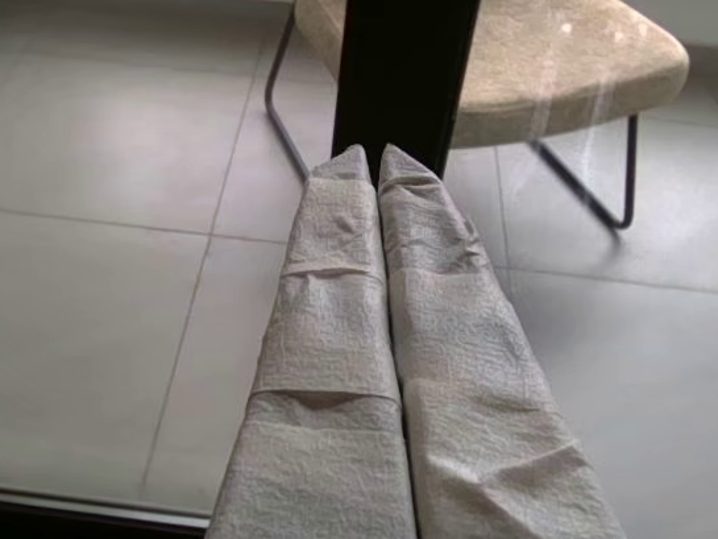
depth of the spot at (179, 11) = 208.3 cm
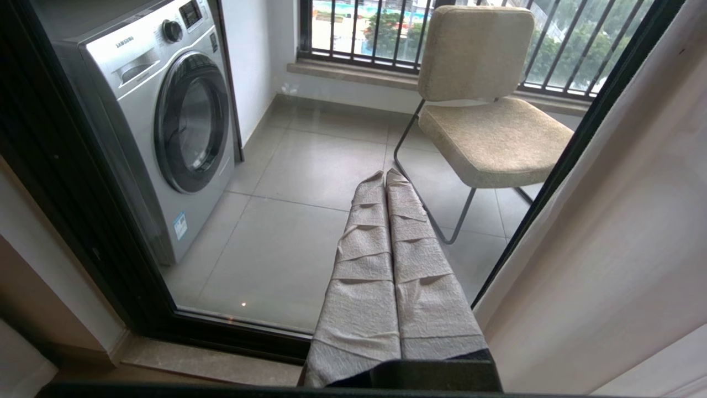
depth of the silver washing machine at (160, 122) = 98.3 cm
